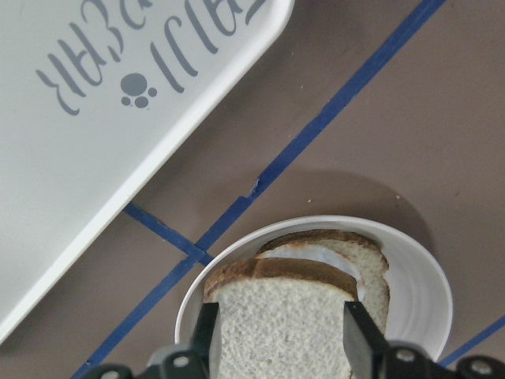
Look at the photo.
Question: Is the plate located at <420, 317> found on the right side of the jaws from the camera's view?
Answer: yes

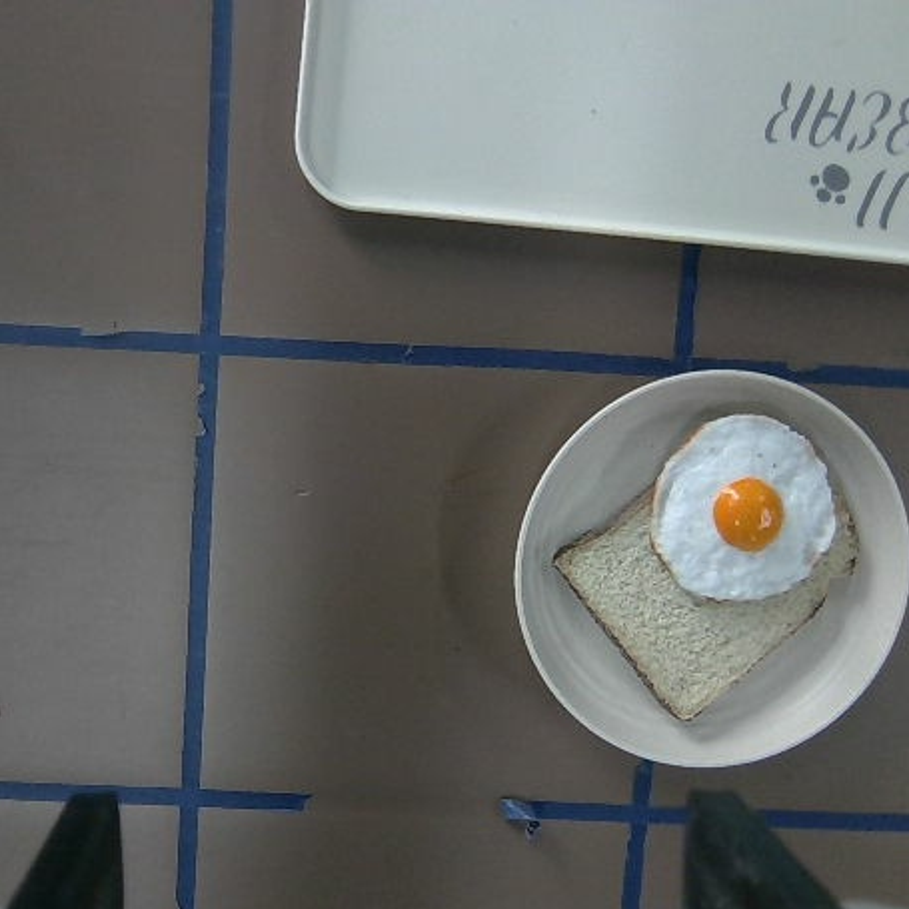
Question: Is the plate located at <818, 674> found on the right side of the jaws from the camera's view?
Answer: yes

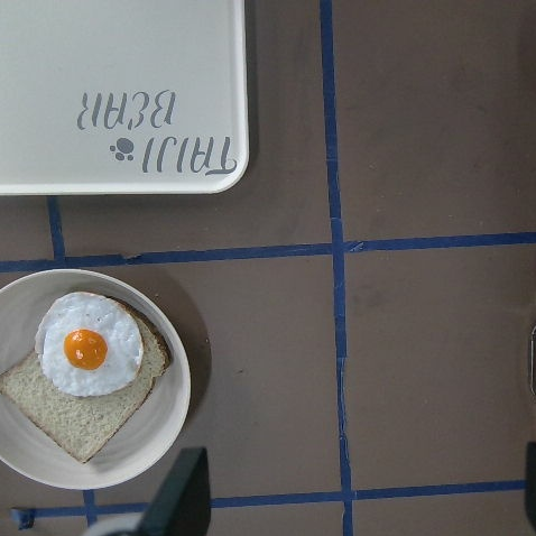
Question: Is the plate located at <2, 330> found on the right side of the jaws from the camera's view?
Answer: no

